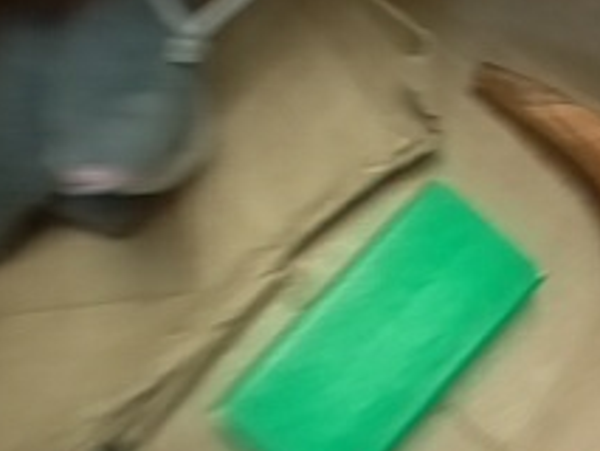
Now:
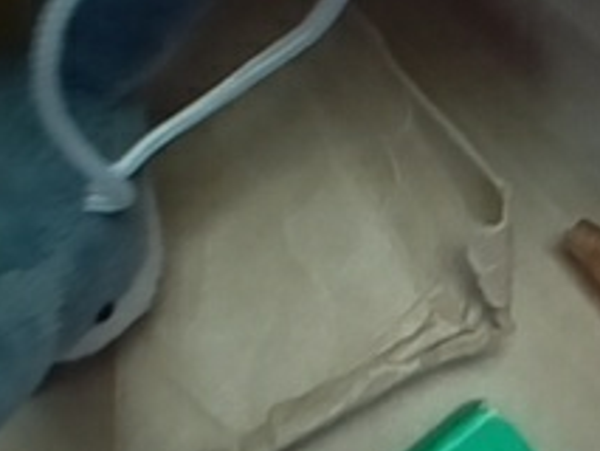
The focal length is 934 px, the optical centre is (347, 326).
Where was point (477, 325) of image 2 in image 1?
[423, 137]
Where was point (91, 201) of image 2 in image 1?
[172, 56]
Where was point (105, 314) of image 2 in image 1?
[180, 147]
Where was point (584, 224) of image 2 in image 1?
[484, 64]
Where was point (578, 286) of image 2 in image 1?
[488, 111]
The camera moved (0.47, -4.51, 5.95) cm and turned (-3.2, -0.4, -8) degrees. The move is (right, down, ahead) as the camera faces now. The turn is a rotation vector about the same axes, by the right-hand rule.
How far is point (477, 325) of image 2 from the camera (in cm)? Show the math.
Match in image 1: (423, 137)
Lens distortion: small
With the camera's turn undone = (423, 137) rotated by (3.2, 0.4, 8) degrees = (460, 95)
Shift in y = 95 - 325 = -230 px
Pixels from centre = 95 - 326 = -231 px
Depth = (focal length × move down - pixels from centre × move ahead) / shift = (934 × (-4.51) - (-231) × 5.95) / (-230) = (-4212.34 - (-1374.45)) / (-230) = -2837.89 / (-230) = 12.3 cm
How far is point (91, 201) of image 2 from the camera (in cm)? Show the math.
Match in image 1: (172, 56)
Lens distortion: small
With the camera's turn undone = (172, 56) rotated by (3.2, 0.4, 8) degrees = (219, -23)
Shift in y = -23 - 201 = -224 px
Pixels from centre = -23 - 326 = -349 px
Depth = (focal length × move down - pixels from centre × move ahead) / shift = (934 × (-4.51) - (-349) × 5.95) / (-224) = (-4212.34 - (-2076.55)) / (-224) = -2135.79 / (-224) = 9.5 cm
